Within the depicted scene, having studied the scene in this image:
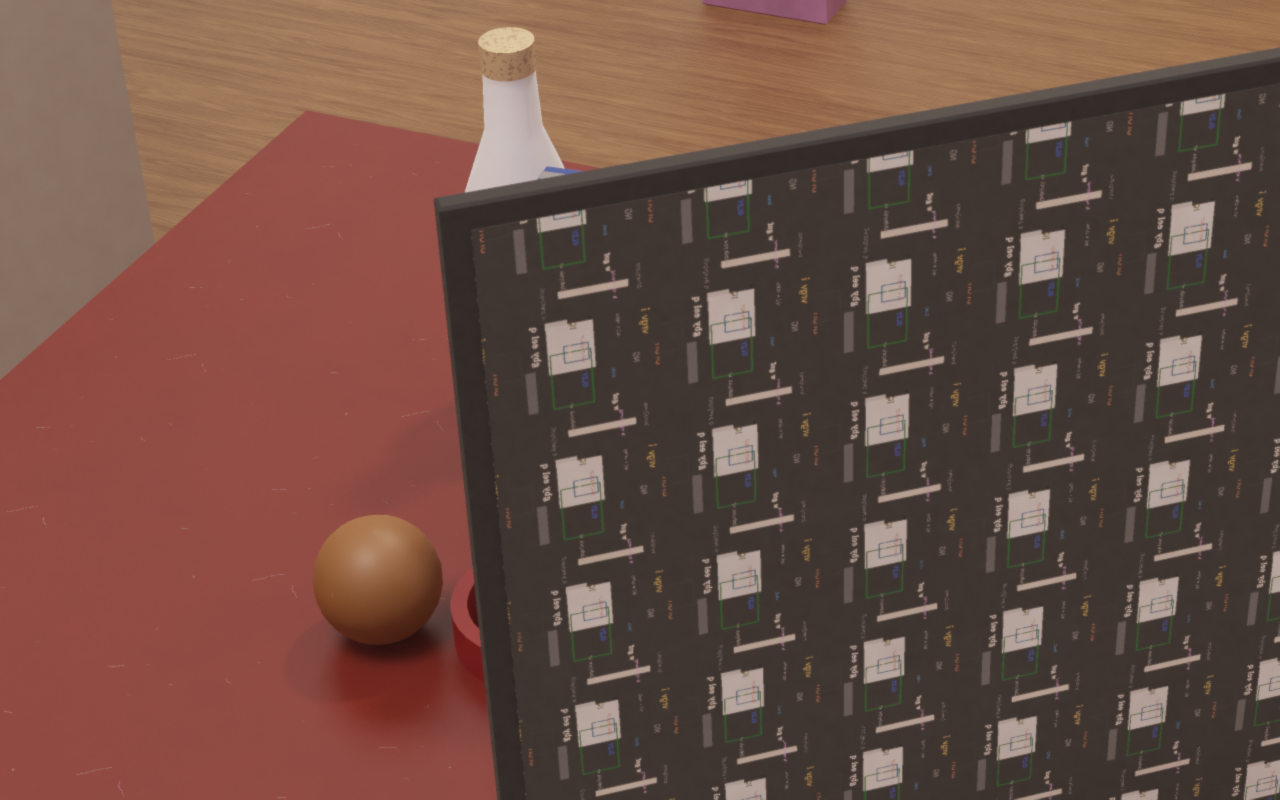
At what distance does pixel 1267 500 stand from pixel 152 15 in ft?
10.57

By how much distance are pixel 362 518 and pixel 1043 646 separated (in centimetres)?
48.5

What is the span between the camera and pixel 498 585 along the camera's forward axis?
85.0cm

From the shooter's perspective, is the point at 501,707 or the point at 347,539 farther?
the point at 347,539

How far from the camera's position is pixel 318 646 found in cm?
133.9

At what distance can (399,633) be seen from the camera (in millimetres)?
1313

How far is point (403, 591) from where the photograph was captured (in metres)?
1.30

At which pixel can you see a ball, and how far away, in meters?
(377,579), 1.296 meters

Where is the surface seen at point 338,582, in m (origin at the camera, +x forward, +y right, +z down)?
(1.300, -0.152, 0.092)

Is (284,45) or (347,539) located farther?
(284,45)

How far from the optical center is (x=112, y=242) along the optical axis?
3027mm

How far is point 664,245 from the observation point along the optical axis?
79.3 centimetres

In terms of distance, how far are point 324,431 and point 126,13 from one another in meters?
2.59

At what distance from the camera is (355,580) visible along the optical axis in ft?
4.25

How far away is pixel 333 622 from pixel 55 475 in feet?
0.81

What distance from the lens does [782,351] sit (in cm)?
82.8

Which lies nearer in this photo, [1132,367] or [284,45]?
[1132,367]

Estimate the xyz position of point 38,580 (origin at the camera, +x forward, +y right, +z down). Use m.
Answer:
(1.395, -0.325, 0.098)
